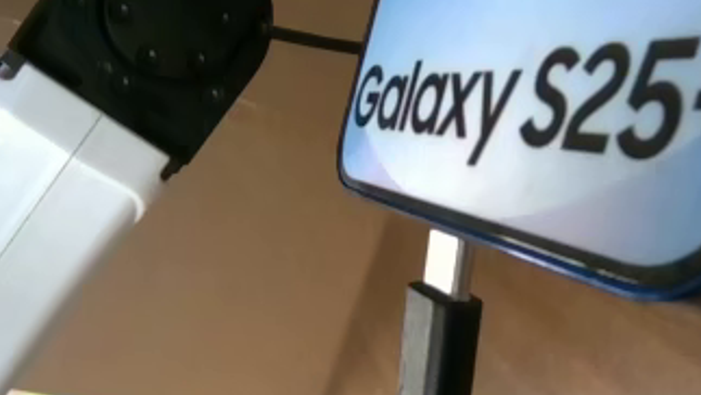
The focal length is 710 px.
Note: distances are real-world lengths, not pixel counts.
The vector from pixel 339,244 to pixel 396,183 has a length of 80.2 centimetres.
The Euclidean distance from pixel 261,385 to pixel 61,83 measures 73.7 centimetres.
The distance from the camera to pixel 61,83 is 21.7 centimetres.
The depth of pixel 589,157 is 5.8 centimetres.
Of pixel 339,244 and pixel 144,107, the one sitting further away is pixel 339,244.
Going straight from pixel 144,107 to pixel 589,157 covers 18.3 centimetres.
